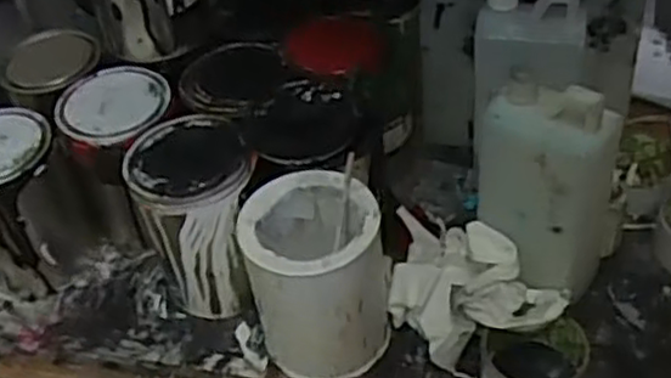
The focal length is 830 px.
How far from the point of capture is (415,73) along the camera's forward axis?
2.723ft

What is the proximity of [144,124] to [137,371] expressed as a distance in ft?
0.703

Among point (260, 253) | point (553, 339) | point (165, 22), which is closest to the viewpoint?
point (260, 253)

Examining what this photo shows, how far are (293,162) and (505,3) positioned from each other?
224 mm

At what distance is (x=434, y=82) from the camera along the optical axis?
0.825 meters

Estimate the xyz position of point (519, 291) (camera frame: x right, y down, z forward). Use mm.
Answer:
(151, 84, 685)

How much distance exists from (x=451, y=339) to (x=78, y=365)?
32.4 cm

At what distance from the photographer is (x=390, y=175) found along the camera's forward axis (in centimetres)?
83.0

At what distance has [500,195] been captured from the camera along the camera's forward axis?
0.671 metres

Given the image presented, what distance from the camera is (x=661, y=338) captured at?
70.0 cm

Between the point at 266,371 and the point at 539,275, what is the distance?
24.4 centimetres

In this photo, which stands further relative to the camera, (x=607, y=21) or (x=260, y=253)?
(x=607, y=21)

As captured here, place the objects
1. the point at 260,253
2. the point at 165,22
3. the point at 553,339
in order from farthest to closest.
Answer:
the point at 165,22 > the point at 553,339 > the point at 260,253

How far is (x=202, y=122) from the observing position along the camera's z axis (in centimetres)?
71.6

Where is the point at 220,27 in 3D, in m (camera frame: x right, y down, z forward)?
(-0.111, -0.156, 0.797)

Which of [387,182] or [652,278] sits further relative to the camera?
[387,182]

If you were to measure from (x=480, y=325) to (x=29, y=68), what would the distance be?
50.0 centimetres

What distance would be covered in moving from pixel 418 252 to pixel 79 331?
0.319 m

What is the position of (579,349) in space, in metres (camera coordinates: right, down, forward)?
(0.192, 0.126, 0.659)

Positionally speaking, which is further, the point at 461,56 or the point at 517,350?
the point at 461,56

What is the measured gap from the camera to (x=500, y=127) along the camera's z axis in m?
0.631

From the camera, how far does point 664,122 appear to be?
0.859 meters

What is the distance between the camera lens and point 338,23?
840 millimetres
